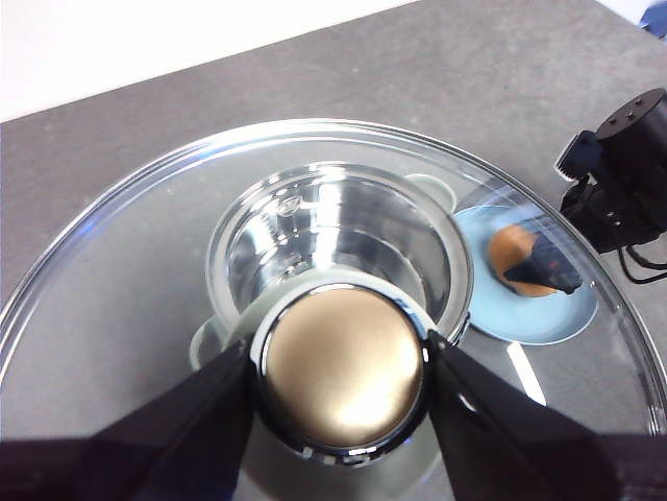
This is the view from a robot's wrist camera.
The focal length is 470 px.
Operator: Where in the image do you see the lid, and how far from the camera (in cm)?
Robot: (124,304), 54 centimeters
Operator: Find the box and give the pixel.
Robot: Can't see any box.
